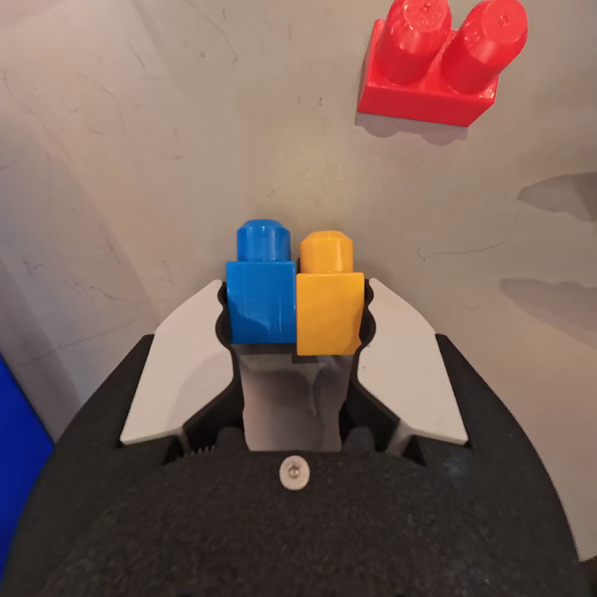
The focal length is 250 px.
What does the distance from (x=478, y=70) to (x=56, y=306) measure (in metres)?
0.24

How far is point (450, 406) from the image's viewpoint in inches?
2.56

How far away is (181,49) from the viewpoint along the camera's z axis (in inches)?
5.41

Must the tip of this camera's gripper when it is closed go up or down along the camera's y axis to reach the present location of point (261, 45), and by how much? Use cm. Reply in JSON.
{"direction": "up", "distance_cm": 12.9}

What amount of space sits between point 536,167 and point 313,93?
5.21 inches

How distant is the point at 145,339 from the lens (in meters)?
0.09

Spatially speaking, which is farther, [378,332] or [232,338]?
[232,338]

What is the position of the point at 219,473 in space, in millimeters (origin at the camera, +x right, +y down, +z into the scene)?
(-15, 34, 49)

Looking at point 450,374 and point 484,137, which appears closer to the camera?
point 450,374

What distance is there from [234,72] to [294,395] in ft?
0.61

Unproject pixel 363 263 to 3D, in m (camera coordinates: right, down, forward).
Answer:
(0.037, -0.020, 0.145)

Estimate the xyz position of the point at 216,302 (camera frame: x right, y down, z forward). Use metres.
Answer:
(-0.034, 0.001, 0.105)

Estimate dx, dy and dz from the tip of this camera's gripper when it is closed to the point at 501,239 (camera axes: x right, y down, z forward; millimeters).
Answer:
(118, -24, 1)

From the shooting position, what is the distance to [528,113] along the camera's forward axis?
140 mm

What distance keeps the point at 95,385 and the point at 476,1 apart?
0.30 meters

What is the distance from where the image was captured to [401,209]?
0.469 ft

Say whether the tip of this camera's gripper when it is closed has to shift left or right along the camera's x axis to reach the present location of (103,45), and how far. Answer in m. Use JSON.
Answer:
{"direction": "left", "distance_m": 0.106}

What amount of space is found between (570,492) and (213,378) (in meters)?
0.23

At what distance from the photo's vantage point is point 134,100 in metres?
0.14

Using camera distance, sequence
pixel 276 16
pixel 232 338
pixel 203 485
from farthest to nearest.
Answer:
1. pixel 276 16
2. pixel 232 338
3. pixel 203 485

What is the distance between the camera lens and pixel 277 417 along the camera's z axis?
0.15m

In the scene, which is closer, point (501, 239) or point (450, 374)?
point (450, 374)

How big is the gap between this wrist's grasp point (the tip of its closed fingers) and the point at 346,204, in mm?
52

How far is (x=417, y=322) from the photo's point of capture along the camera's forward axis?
0.308 feet

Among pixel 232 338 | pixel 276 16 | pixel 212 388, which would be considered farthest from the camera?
pixel 276 16

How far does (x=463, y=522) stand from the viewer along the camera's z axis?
0.04 m

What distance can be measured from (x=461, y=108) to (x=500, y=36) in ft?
0.09
